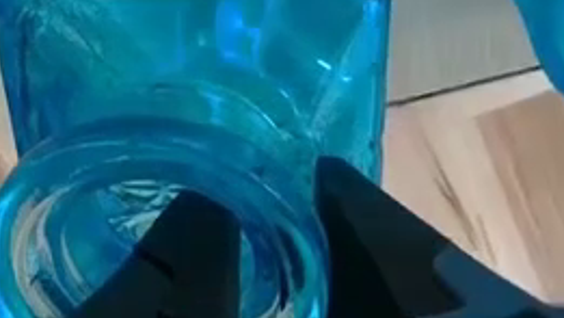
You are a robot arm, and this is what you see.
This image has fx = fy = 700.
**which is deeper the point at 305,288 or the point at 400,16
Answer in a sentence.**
The point at 400,16 is more distant.

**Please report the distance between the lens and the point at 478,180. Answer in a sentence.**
I'd say 11.8 inches.

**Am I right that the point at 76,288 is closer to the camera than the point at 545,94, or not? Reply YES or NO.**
YES

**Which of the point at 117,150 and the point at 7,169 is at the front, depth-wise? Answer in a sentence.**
The point at 117,150 is in front.

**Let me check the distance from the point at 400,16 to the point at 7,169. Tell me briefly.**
Estimated: 7.1 inches.

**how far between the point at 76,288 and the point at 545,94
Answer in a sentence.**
I get 8.8 inches.

